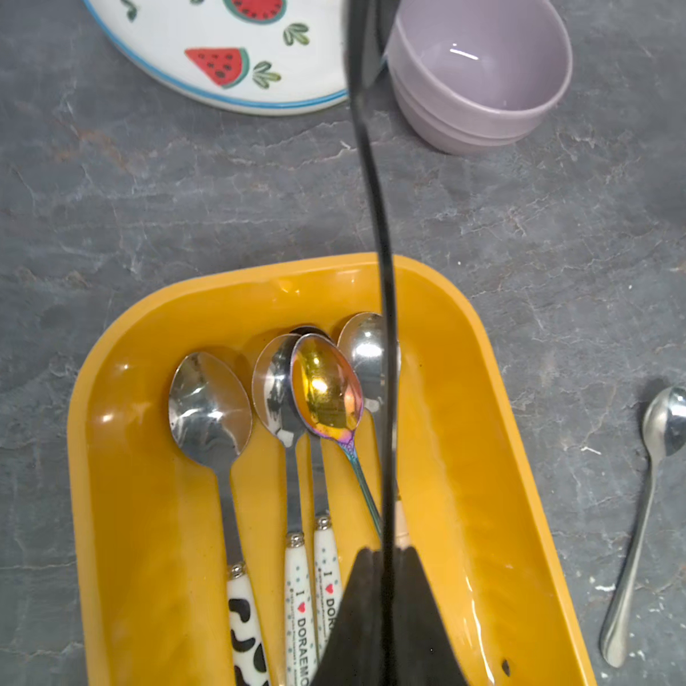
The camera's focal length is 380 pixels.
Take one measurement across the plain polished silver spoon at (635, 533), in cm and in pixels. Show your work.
Actual size ~ 16.3 cm
Opposite edges: (601, 650), (679, 386)
Size in the image = sqrt((679 - 601)**2 + (650 - 386)**2) = 275 px
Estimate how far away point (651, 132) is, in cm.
33.8
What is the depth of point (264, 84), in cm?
24.8
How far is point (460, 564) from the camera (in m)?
0.208
